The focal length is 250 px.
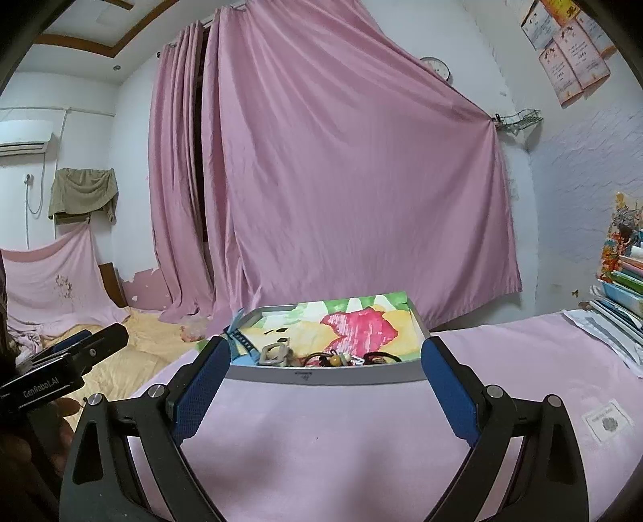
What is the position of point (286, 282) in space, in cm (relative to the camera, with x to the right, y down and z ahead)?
(-17.2, 5.3, 113.8)

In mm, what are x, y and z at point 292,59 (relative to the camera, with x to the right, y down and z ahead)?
(-172, -1185, 998)

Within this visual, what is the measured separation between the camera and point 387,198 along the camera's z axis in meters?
1.058

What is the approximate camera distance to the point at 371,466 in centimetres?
16.5

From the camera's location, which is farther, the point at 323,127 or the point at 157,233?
the point at 157,233

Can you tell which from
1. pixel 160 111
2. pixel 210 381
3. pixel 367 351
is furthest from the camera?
pixel 160 111

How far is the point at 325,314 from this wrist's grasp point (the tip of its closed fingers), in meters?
0.394

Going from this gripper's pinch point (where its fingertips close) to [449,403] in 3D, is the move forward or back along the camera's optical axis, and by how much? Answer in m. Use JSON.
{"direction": "back", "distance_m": 0.053}

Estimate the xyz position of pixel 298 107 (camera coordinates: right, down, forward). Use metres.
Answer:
(-0.128, -0.857, 1.082)

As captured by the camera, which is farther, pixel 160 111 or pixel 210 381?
pixel 160 111

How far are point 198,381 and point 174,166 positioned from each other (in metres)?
1.714

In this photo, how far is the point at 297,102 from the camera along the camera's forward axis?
1.078 meters

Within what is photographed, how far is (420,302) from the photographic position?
1.062 metres

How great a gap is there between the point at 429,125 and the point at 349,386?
115.1 centimetres

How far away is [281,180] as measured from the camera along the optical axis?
113.9cm

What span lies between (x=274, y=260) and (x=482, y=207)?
1005 millimetres

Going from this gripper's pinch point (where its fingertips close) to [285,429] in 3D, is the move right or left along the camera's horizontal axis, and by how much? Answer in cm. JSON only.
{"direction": "left", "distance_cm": 4.2}

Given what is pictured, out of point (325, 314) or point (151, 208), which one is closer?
point (325, 314)

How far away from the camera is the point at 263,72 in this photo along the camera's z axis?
1075 millimetres

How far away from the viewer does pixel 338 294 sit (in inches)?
44.89

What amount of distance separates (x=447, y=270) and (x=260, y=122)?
119.5 cm

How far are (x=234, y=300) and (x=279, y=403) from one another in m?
0.882

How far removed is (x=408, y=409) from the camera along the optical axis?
0.229m

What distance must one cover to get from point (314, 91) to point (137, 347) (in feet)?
5.847

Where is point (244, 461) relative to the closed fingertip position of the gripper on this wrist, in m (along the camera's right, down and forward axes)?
(-0.078, 0.149, 0.050)

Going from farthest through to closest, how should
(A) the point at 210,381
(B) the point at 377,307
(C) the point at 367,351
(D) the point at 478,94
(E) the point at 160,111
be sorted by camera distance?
(E) the point at 160,111
(D) the point at 478,94
(B) the point at 377,307
(C) the point at 367,351
(A) the point at 210,381

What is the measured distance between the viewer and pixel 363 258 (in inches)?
43.81
